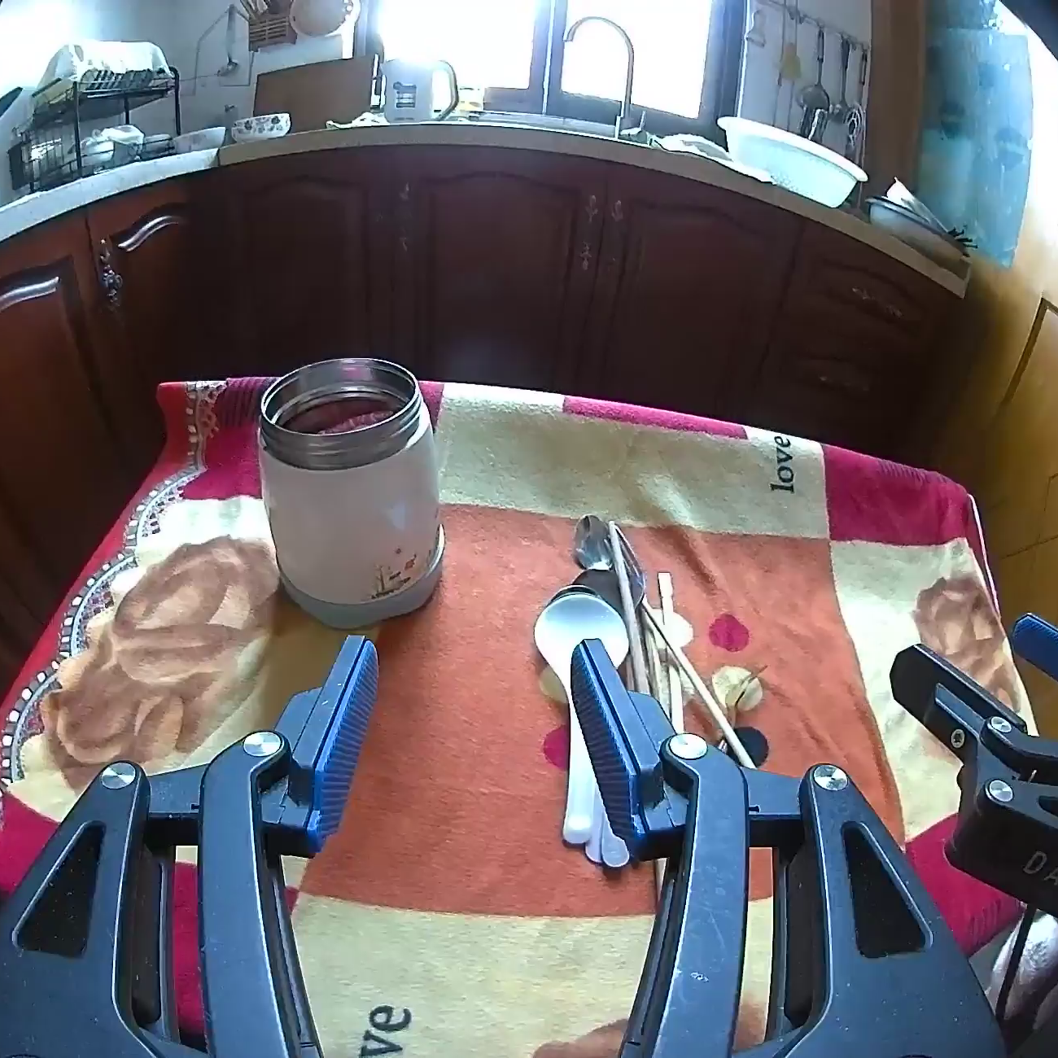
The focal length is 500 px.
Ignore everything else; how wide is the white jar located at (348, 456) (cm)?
9.1 centimeters
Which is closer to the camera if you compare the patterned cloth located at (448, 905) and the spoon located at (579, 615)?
the patterned cloth
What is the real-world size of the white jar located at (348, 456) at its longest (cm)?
15.0 centimeters
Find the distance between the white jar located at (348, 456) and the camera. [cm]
21.7 centimeters
